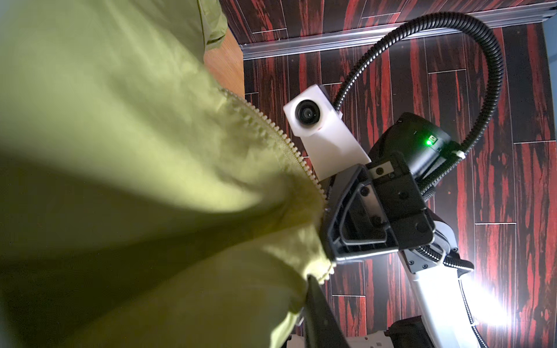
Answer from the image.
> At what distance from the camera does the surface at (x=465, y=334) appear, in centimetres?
about 27.1 cm
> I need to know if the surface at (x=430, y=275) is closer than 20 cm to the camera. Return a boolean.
false
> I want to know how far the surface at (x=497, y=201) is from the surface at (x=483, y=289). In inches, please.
about 10.5 in
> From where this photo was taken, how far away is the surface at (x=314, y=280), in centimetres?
about 7.5 cm
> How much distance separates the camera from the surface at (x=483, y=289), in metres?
about 0.619 m
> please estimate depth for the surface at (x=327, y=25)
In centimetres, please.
about 59.7 cm
